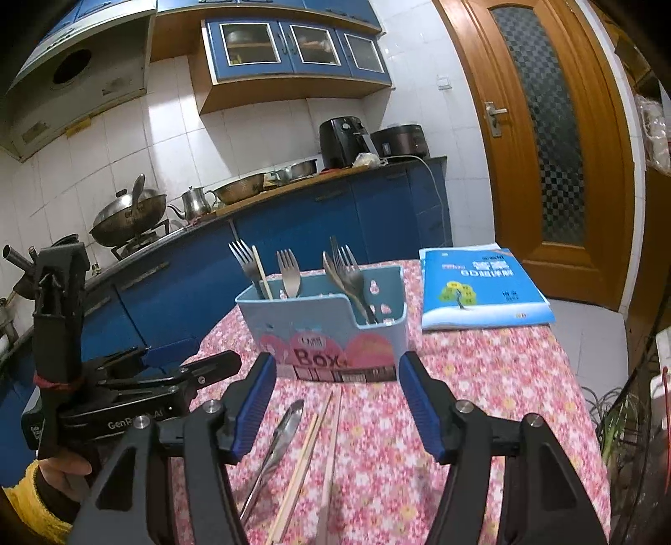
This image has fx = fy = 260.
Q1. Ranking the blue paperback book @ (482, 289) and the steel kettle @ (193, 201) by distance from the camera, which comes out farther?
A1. The steel kettle is more distant.

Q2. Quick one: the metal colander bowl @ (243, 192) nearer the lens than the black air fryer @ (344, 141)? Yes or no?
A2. Yes.

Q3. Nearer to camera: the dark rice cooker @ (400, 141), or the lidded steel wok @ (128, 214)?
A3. Looks like the lidded steel wok.

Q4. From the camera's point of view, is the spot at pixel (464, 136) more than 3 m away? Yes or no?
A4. No.

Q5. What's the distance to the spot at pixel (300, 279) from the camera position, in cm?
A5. Its depth is about 31.3 cm.

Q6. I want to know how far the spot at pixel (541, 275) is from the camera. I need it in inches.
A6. Roughly 41.3 in from the viewpoint.

